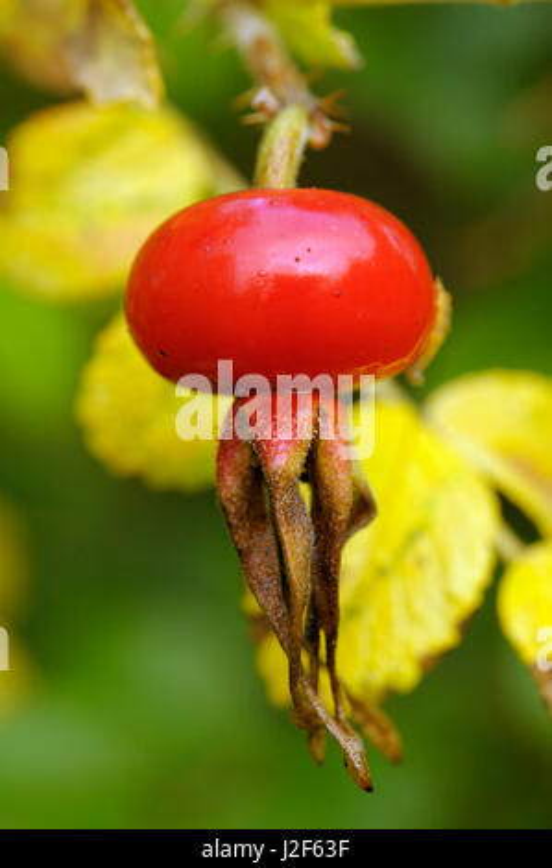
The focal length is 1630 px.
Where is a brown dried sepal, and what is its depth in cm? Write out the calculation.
Pixel: (296, 551)
Endpoints: (270, 396), (362, 787)
Apparent size = √((362 − 270)² + (787 − 396)²) = 402 px
Physical size ≈ 3.0 cm
Depth = focal length × physical size / apparent size = 1630 × 3.0 / 402 = 12.2 cm
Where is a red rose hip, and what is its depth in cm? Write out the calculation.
Pixel: (292, 327)
Endpoints: (270, 194), (320, 759)
Apparent size = √((320 − 270)² + (759 − 194)²) = 567 px
Physical size ≈ 4.2 cm
Depth = focal length × physical size / apparent size = 1630 × 4.2 / 567 = 12.1 cm
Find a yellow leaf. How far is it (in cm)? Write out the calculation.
Pixel: (407, 564)
Endpoints: (359, 697), (447, 446)
Apparent size = √((447 − 359)² + (697 − 446)²) = 266 px
Physical size ≈ 2.4 cm
Depth = focal length × physical size / apparent size = 1630 × 2.4 / 266 = 14.7 cm
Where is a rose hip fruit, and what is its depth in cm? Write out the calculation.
Pixel: (281, 289)
Endpoints: (130, 289), (432, 285)
Apparent size = √((432 − 130)² + (289 − 285)²) = 302 px
Physical size ≈ 2.2 cm
Depth = focal length × physical size / apparent size = 1630 × 2.2 / 302 = 11.9 cm
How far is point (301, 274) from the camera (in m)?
0.118
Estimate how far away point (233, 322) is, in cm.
11.8
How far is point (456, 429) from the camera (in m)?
0.162
